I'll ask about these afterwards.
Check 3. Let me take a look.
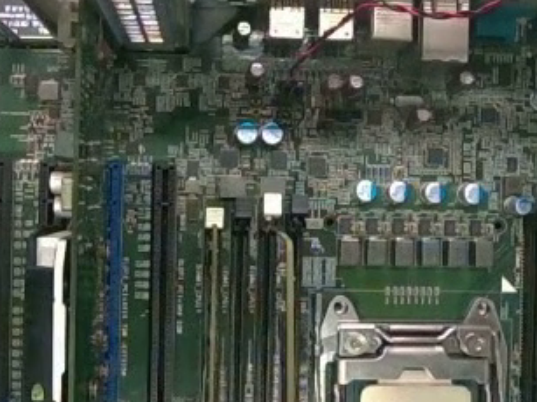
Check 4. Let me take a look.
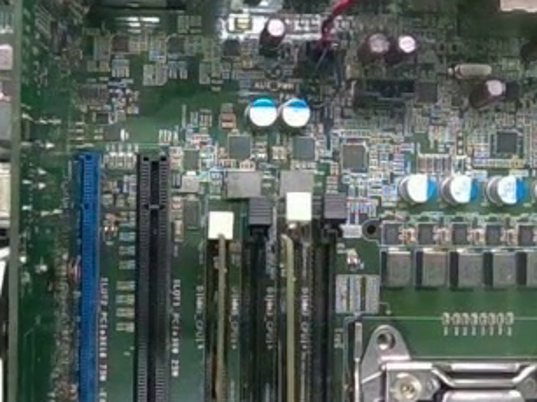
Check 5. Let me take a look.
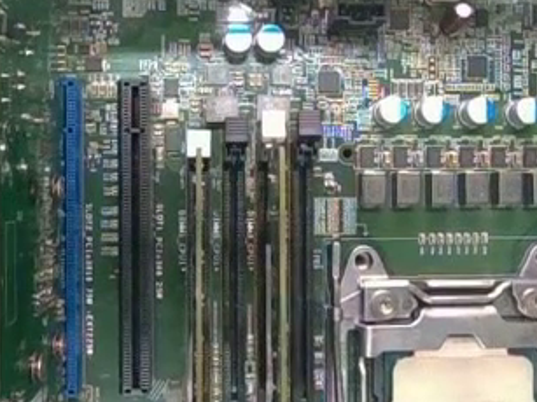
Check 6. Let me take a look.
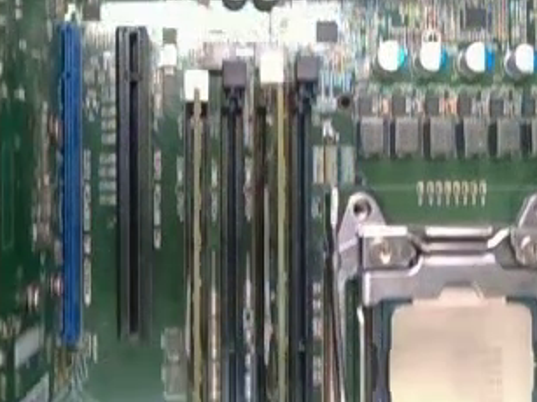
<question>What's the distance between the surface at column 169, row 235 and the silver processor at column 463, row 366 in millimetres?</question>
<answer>95</answer>
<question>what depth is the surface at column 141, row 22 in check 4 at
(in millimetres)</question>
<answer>198</answer>
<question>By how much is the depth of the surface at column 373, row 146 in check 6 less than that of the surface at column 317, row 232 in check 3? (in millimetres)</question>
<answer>62</answer>
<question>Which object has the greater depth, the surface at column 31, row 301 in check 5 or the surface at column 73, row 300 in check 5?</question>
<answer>surface at column 73, row 300 in check 5</answer>
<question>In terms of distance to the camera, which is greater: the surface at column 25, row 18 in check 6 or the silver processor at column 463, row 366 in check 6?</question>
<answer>silver processor at column 463, row 366 in check 6</answer>
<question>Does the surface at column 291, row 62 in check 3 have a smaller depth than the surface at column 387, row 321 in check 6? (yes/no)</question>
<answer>no</answer>
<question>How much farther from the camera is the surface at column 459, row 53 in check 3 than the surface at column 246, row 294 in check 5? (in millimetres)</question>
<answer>36</answer>
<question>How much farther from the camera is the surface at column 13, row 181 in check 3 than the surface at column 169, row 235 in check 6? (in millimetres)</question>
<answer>50</answer>
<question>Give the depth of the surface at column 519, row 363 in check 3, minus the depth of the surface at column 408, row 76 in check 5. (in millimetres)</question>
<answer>62</answer>
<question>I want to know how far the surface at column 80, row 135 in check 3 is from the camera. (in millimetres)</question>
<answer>188</answer>
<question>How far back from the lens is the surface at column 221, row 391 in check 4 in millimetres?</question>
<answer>196</answer>
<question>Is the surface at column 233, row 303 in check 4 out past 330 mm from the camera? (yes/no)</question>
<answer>no</answer>
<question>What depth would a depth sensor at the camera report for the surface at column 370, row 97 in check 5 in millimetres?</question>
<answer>211</answer>
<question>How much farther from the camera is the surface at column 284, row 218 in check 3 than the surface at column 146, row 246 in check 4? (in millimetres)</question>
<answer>65</answer>
